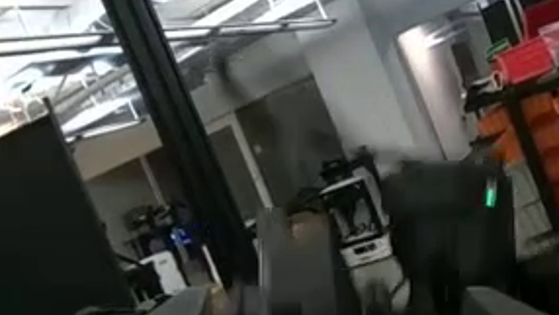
**Question:** Camera-to-spot at pixel (71, 182) range?
(a) 3.5 meters (b) 1.9 meters (c) 6.3 meters (d) 11.4 meters
**Answer:** (b)

**Question:** What distance is the spot at pixel (548, 208) from the camera at?
(a) 2.3 meters (b) 1.2 meters
**Answer:** (a)

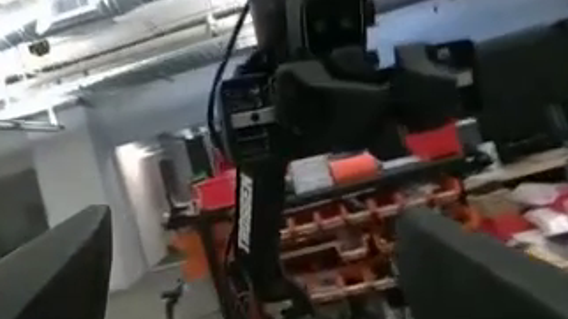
**Question:** Camera-to-spot at pixel (166, 44) range?
(a) 21.3 meters (b) 44.2 meters (c) 5.0 meters (d) 10.3 meters
**Answer:** (c)

**Question:** What distance is the spot at pixel (341, 198) from the camera at?
(a) 3.7 meters (b) 6.5 meters (c) 2.1 meters
**Answer:** (c)

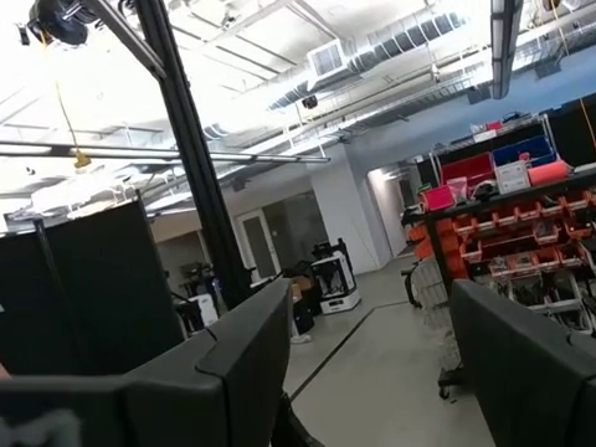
**Question:** Camera-to-spot at pixel (98, 54) range?
(a) 0.7 meters (b) 1.4 meters (c) 6.7 meters (d) 3.1 meters
**Answer:** (d)

**Question:** What distance is the spot at pixel (117, 318) from the camera at?
(a) 1.9 meters (b) 1.0 meters
**Answer:** (a)

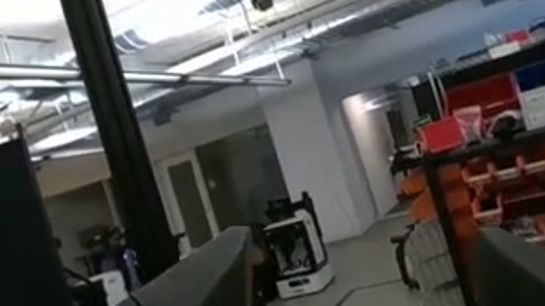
**Question:** Camera-to-spot at pixel (4, 169) range?
(a) 1.9 meters (b) 5.8 meters (c) 3.3 meters
**Answer:** (a)

**Question:** What distance is the spot at pixel (296, 286) from the camera at?
(a) 2.1 meters (b) 3.3 meters (c) 5.2 meters (d) 1.3 meters
**Answer:** (c)

